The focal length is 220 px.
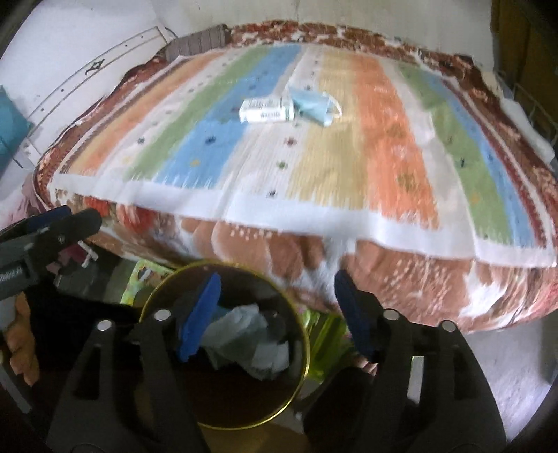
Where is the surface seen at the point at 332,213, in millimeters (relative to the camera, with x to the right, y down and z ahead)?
(66, -8, 246)

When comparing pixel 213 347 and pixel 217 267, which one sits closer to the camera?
pixel 217 267

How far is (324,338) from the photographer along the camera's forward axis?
54.5cm

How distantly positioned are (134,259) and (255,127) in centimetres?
64.3

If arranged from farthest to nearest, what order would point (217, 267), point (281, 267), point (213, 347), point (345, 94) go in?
point (345, 94)
point (213, 347)
point (217, 267)
point (281, 267)

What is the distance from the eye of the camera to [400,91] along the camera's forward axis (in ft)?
1.431

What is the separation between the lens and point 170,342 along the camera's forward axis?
0.206 ft

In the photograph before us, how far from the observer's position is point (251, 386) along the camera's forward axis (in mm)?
307

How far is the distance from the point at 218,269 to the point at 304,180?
0.170 metres

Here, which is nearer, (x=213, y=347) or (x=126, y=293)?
(x=213, y=347)

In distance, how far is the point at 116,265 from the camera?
828 mm

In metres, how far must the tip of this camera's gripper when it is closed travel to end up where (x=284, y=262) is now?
0.125

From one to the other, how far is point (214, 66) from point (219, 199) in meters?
0.655

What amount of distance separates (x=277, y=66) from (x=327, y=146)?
0.438 m

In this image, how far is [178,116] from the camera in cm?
41.9

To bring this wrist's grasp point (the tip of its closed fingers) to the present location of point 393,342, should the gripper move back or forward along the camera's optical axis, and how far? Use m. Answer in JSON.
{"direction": "back", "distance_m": 0.072}

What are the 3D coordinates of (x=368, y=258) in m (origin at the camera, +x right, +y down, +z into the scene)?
(0.106, 0.043, 0.230)

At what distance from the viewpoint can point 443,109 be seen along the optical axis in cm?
38.9

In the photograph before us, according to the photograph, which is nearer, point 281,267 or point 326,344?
point 281,267

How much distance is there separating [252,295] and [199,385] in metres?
0.205

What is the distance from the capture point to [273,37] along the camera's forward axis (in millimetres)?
751

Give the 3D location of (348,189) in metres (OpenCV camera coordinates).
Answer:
(0.092, -0.040, 0.262)

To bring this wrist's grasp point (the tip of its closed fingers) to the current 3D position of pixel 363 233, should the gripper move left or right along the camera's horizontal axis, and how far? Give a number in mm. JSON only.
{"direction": "right", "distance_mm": 97}

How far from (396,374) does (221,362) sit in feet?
1.338

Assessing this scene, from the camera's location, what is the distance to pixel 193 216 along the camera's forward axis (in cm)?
27.2

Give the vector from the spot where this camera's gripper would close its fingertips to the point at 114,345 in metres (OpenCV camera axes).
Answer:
(-0.062, 0.010, -0.077)

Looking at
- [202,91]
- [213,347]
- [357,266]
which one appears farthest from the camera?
[202,91]
